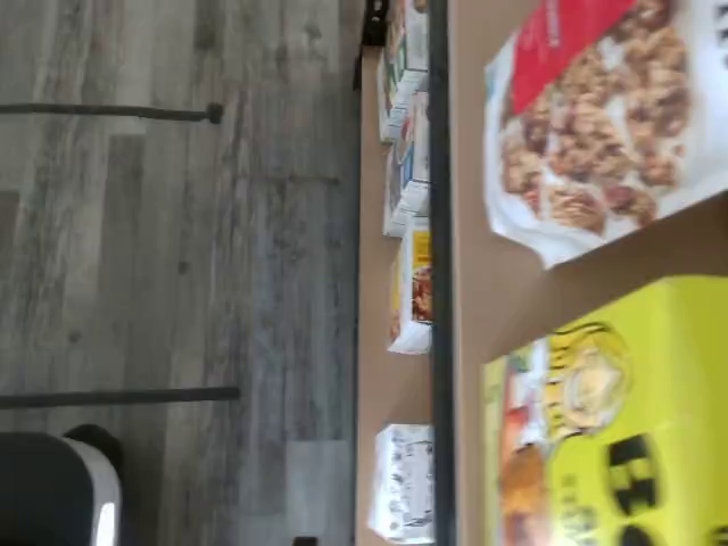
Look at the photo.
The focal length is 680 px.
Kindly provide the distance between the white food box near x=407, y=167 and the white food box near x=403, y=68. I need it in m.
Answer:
Approximately 0.128m.
